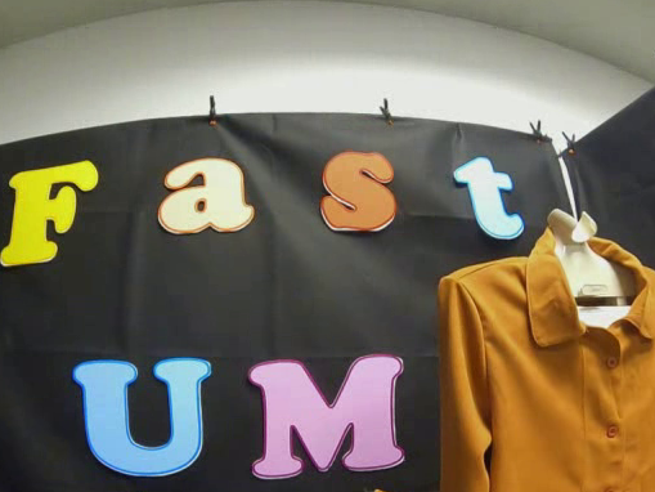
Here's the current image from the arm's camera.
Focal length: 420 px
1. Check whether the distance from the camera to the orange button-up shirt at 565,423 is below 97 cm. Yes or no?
yes
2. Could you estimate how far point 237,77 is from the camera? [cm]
121.9 cm
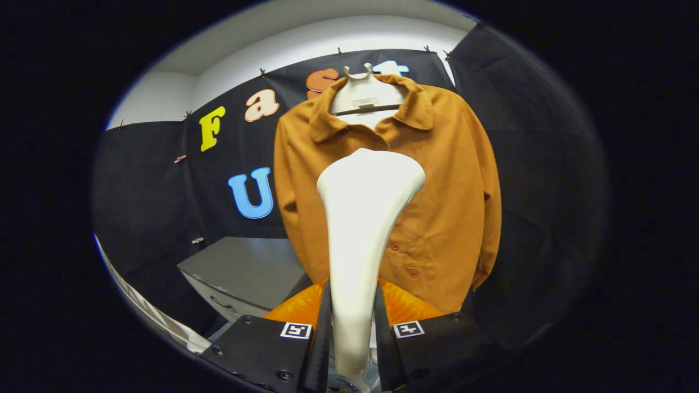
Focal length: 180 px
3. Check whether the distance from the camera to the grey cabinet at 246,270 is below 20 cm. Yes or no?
no
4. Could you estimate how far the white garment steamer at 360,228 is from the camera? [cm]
12.5 cm
